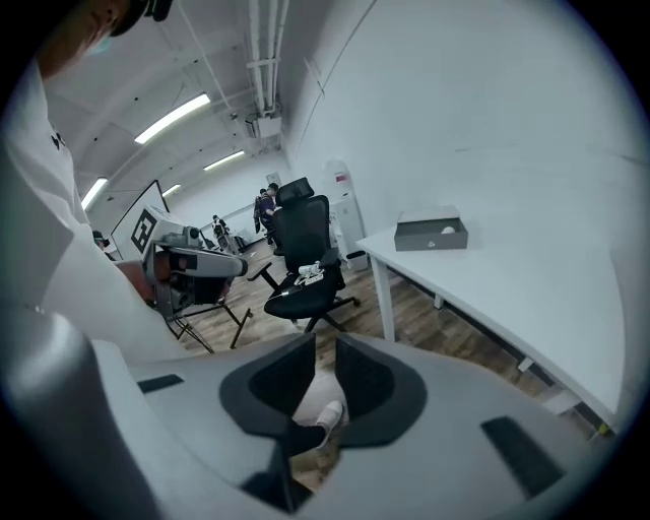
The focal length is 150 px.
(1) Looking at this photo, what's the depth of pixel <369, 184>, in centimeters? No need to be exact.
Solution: Roughly 132 centimeters.
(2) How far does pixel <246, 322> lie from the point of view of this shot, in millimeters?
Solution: 1547 millimeters, roughly.
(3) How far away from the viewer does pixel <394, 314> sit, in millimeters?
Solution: Its depth is about 1102 millimeters.
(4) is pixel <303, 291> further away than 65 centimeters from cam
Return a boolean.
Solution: true
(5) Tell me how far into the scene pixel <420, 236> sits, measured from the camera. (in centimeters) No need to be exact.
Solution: Approximately 44 centimeters.
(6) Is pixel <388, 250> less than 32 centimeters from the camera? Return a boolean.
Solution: false
